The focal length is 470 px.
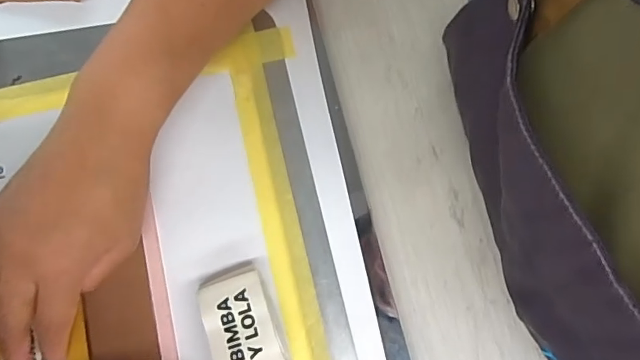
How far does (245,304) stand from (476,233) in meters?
0.163

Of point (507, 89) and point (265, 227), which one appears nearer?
point (507, 89)

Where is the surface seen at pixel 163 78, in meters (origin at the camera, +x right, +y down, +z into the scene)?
(-0.090, -0.058, 0.268)

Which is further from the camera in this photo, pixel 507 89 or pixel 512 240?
pixel 512 240

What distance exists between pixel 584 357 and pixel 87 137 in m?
0.274

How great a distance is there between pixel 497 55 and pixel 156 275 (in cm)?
24.0

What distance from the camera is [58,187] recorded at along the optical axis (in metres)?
0.249

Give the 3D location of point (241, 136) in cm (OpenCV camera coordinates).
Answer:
(-5.5, -3.0, 32.8)

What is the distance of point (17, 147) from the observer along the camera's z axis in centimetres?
32.7

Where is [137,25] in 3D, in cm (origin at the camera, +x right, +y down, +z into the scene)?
(-10.3, -8.7, 26.4)

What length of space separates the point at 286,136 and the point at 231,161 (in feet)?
0.138

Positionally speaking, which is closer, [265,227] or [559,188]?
[559,188]

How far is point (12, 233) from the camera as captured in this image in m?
0.245

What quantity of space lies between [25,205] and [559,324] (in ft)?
0.918

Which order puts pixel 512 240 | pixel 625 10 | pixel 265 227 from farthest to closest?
1. pixel 265 227
2. pixel 512 240
3. pixel 625 10

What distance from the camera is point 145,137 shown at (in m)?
0.272

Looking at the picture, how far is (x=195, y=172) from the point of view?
0.325 meters

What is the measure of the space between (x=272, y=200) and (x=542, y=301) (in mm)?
166

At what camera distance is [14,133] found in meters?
0.329

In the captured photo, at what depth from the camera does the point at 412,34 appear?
35.8cm

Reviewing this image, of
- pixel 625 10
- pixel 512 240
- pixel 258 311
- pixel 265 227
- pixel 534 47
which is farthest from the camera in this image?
pixel 265 227

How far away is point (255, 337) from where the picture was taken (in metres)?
0.275

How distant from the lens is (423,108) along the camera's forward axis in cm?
34.9
